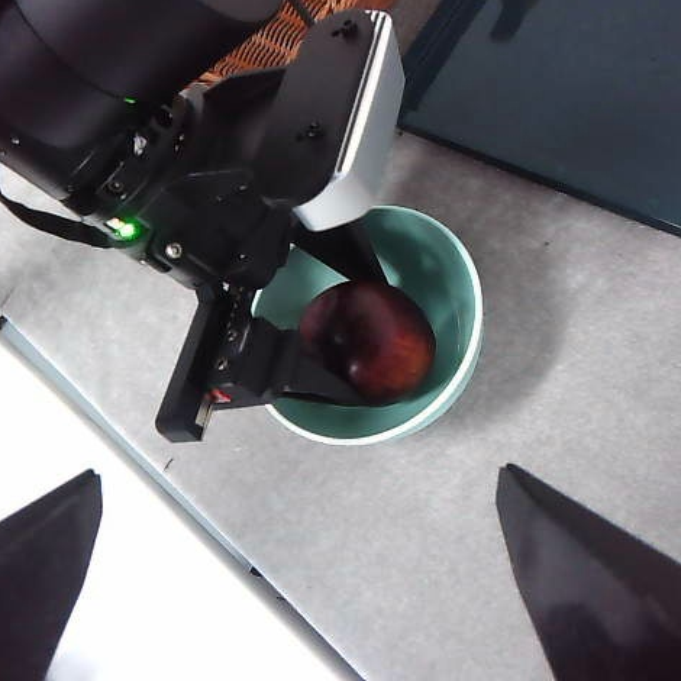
The plum at pixel (368, 341) on the left side of the tool? Answer yes or no.
Answer:
no
Does reaching the bowl at pixel (460, 283) mean moving the hand left or right?
Answer:
right
How far forward must the end effector still travel before its fingertips draw even with the bowl at pixel (460, 283)?
Answer:
18.7 centimetres
Distance the end effector must still advance to draw even with the plum at pixel (368, 341)?
Answer:
17.0 centimetres
